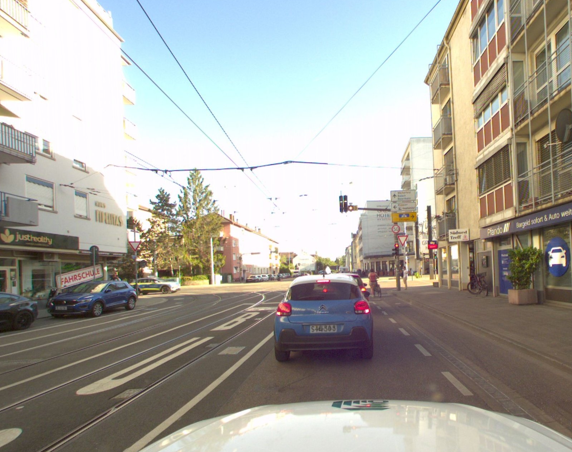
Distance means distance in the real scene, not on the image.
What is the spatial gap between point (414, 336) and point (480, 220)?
8.46m

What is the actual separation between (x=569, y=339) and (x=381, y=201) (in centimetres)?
6974

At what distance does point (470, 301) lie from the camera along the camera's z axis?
1195cm

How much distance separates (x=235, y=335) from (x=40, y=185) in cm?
1667

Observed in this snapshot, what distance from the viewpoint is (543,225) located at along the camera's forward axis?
9.82 meters

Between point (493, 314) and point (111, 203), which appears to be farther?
point (111, 203)

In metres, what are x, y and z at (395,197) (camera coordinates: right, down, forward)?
(7.43, -1.95, 22.66)

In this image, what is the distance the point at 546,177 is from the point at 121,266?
213ft

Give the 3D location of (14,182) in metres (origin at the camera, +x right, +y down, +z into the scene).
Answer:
(-12.09, -1.78, 19.27)

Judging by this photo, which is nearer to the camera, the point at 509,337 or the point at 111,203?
the point at 509,337

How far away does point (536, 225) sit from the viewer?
30.9ft

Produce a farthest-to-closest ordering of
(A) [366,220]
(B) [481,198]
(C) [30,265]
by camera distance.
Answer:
(A) [366,220] > (C) [30,265] > (B) [481,198]

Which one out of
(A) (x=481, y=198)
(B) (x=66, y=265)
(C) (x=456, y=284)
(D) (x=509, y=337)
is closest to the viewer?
(D) (x=509, y=337)

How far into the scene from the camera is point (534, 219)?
9.54 meters

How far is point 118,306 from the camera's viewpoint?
1822 cm

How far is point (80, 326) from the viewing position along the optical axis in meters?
13.4

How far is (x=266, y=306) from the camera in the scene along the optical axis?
1572 cm

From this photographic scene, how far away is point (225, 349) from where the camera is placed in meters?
7.21

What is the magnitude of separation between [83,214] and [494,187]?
73.5ft

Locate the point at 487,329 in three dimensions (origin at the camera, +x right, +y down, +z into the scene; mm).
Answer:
(4448, 2232, 6779)

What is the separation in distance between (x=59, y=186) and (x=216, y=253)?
172ft

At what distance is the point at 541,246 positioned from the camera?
32.5 ft

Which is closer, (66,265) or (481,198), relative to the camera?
(481,198)
